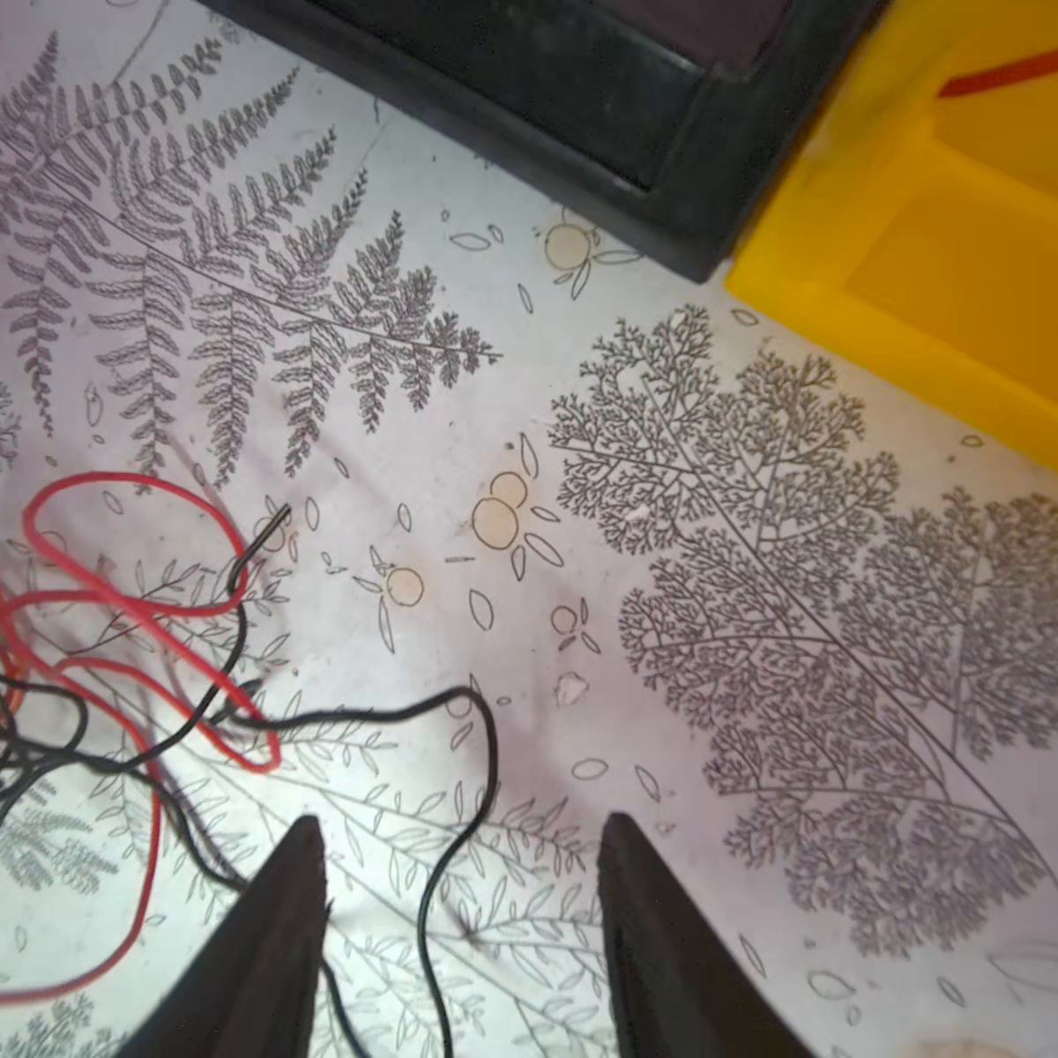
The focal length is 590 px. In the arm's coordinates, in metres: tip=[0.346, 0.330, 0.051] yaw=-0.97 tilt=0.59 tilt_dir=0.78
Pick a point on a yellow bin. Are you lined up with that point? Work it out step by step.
Yellow bin: pixel (1033, 229)
Where the gripper would land: (475, 782)
Gap right in the picture ≈ 0.080 m
Gap up in the picture ≈ 0.083 m
Picture right, in the arm's axes = (cos(yaw), sin(yaw)) = (cos(-0.97), sin(-0.97)) = (0.565, -0.825)
Picture up, in the arm's axes = (-sin(yaw), cos(yaw)) = (0.825, 0.565)
Move = gap right * picture right + gap up * picture up = 0.080 * (0.565, -0.825) + 0.083 * (0.825, 0.565) = (0.114, -0.019) m
New position = tip + move = (0.346, 0.330) + (0.114, -0.019) = (0.460, 0.311) m
Distance to move = sqrt(0.114^2 + (-0.019)^2) = 0.116 m
Lined up (within 0.02 m)? 0.116 >= 0.02, so no
